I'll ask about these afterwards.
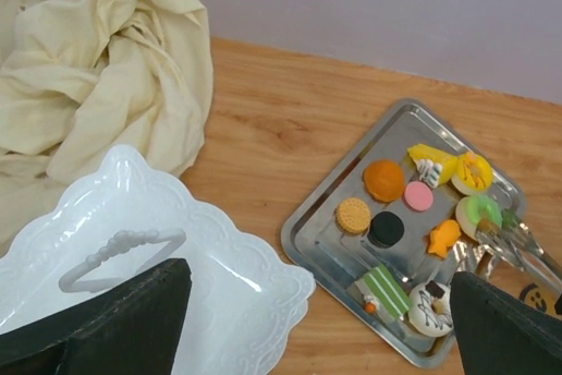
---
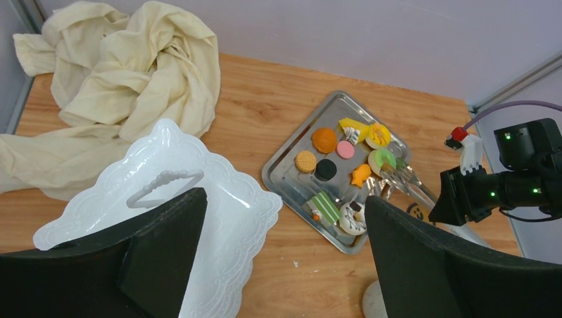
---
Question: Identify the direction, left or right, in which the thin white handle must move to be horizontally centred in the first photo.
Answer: right

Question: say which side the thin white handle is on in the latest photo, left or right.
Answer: left

